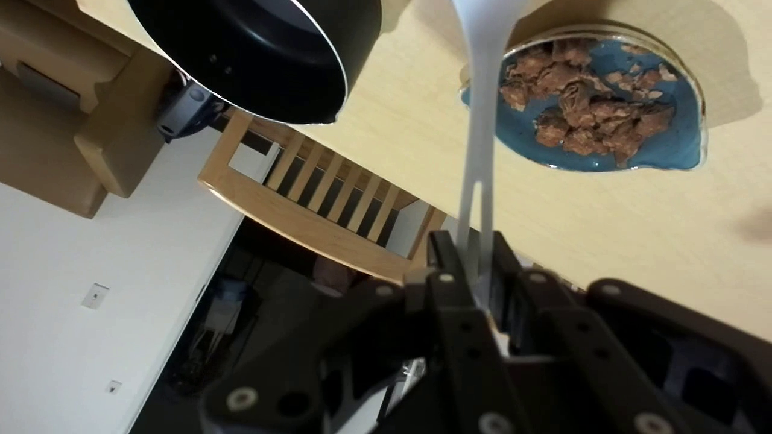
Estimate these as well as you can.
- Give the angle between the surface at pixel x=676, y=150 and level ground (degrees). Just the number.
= 55
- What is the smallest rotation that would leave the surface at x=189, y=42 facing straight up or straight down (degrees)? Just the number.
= 90
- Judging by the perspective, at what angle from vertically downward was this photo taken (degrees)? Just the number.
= 70
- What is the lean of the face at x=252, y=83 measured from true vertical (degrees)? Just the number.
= 4
